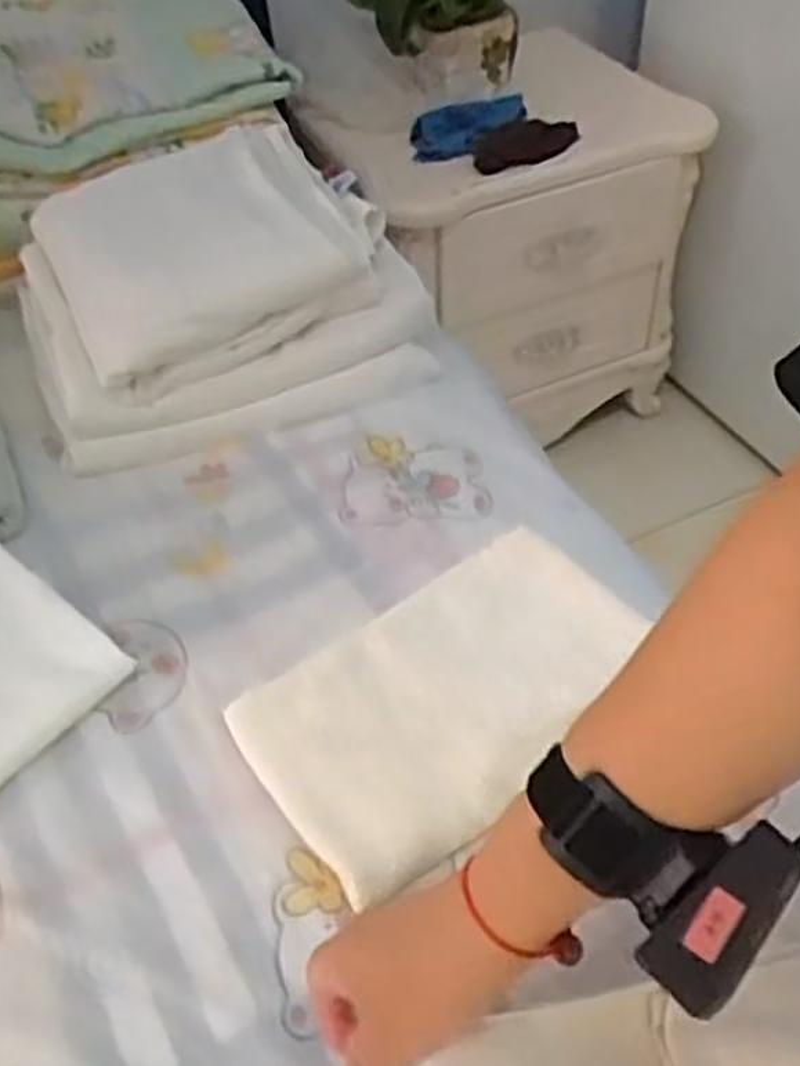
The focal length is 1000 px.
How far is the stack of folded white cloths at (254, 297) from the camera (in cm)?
84.8
